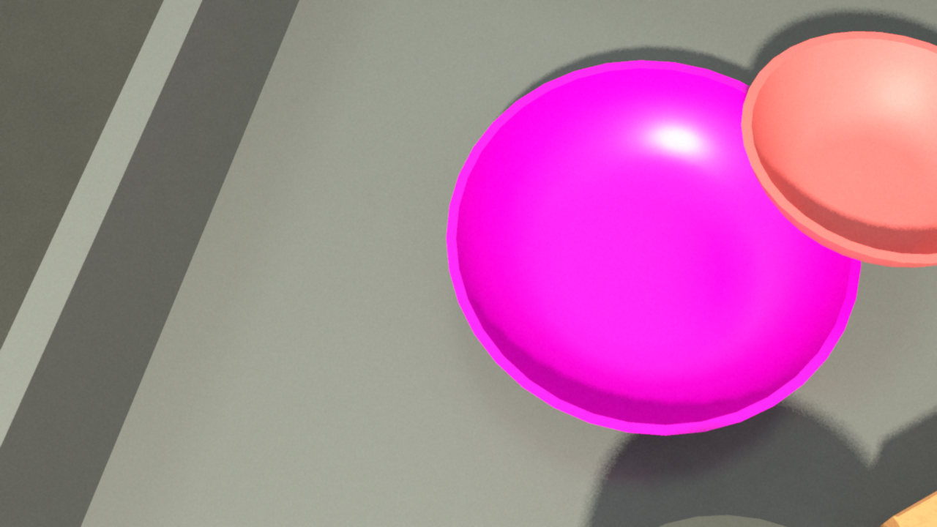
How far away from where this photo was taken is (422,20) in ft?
1.470

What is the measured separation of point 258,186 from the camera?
0.422 meters

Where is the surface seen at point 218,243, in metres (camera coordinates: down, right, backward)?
(-0.007, -0.082, -0.414)

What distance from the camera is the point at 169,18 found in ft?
1.194

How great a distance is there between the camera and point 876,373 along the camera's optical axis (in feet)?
1.282

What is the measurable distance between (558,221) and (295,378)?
9.9 cm

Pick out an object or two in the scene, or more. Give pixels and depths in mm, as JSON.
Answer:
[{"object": "bowl", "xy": [640, 254], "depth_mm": 405}]

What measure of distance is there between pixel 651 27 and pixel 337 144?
11.9 cm

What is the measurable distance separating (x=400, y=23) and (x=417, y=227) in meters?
0.081

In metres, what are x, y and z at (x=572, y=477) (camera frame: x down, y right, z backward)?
(0.065, 0.031, -0.380)

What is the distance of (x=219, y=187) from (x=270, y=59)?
51 mm

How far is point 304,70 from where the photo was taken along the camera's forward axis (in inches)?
17.34

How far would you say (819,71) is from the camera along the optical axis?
38.7 cm

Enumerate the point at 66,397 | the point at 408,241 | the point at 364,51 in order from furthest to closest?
the point at 364,51
the point at 408,241
the point at 66,397

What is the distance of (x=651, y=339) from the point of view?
1.289ft

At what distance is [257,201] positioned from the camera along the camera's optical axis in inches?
16.53

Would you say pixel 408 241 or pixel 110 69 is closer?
pixel 408 241

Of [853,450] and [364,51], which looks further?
[364,51]
